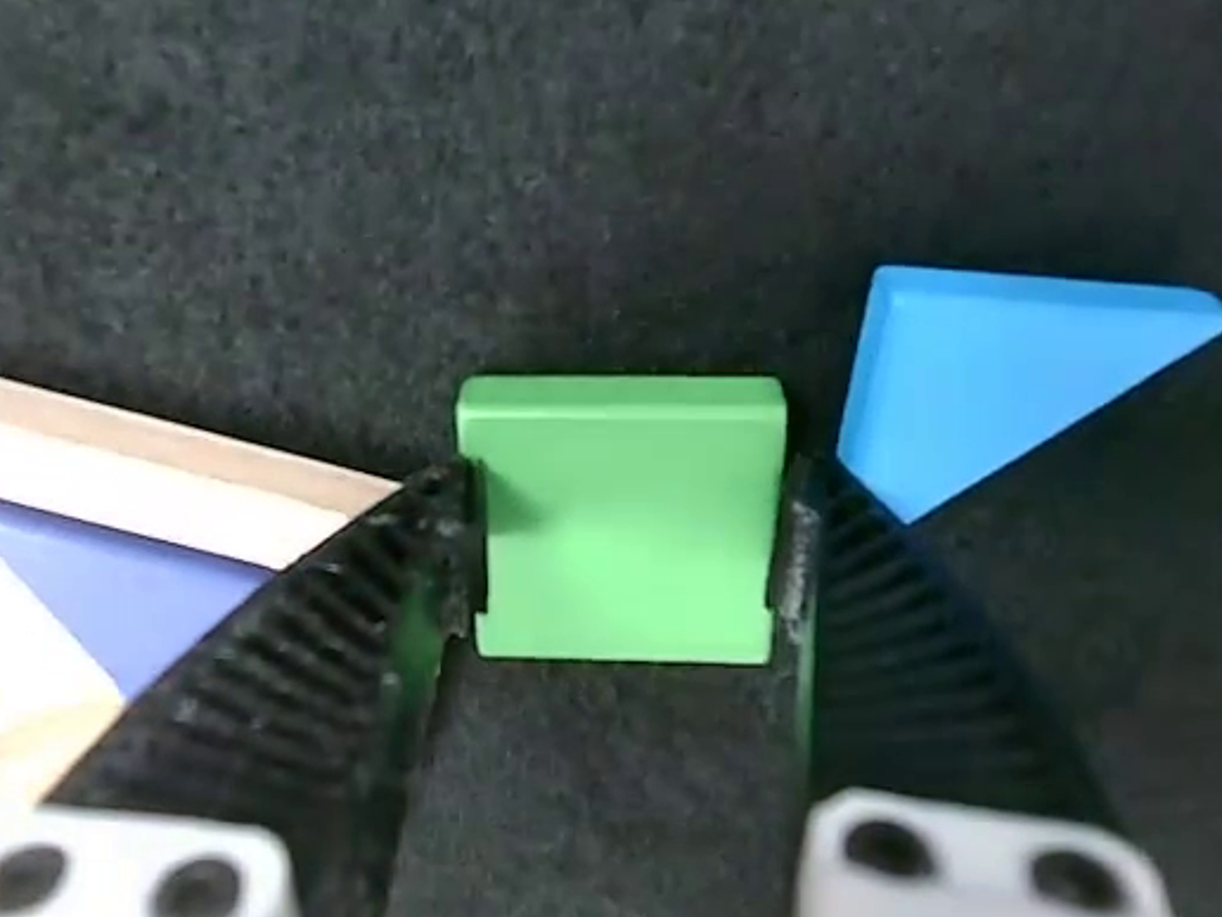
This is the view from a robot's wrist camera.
**How wide is the green square at (628, 486) from the gripper's point of view? Use a full sentence.**
A grasp on the green square at (628, 486) requires a jaw opening of about 3.2 cm.

**Work out how far the green square at (628, 486) is from the camera's viewpoint. Use a full sentence.**
The range from the camera to the green square at (628, 486) is 11.8 cm.

